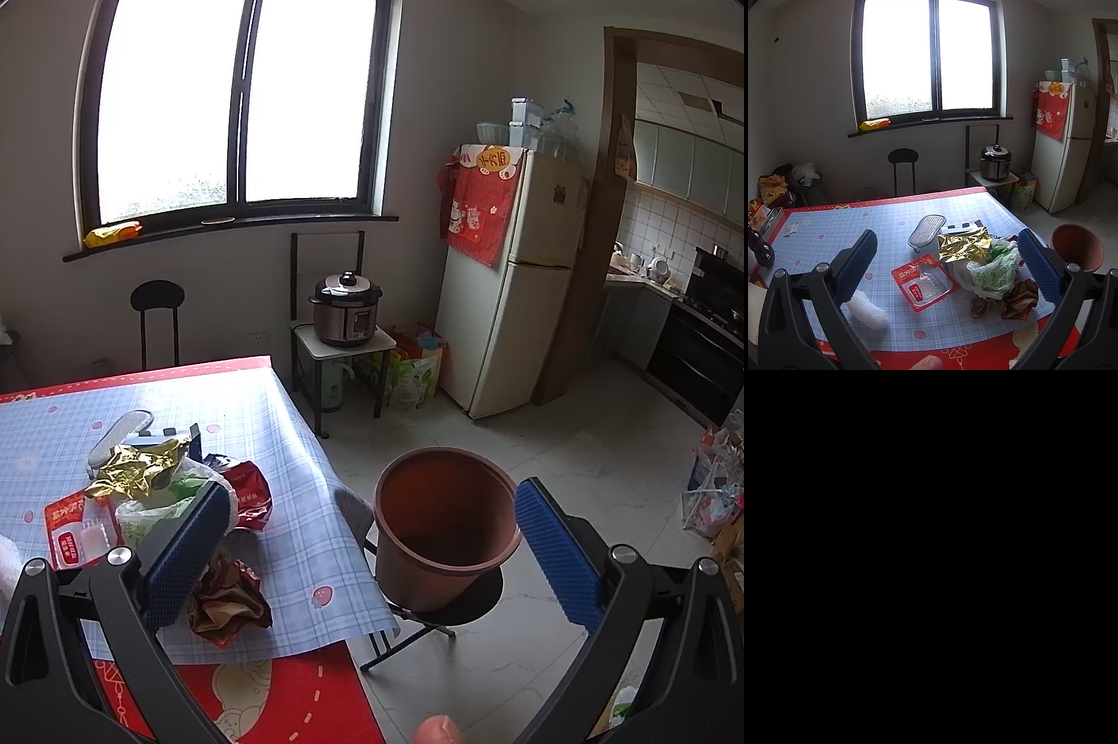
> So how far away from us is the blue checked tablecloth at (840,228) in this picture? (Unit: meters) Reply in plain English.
Estimated at 0.646 metres.
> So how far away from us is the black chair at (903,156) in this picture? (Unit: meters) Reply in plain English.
Estimated at 1.344 metres.
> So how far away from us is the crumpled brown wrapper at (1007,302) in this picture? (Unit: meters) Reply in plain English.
Estimated at 0.315 metres.
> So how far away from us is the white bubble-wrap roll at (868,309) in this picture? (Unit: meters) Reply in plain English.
Estimated at 0.299 metres.
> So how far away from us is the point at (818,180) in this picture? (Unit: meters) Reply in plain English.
Estimated at 1.192 metres.
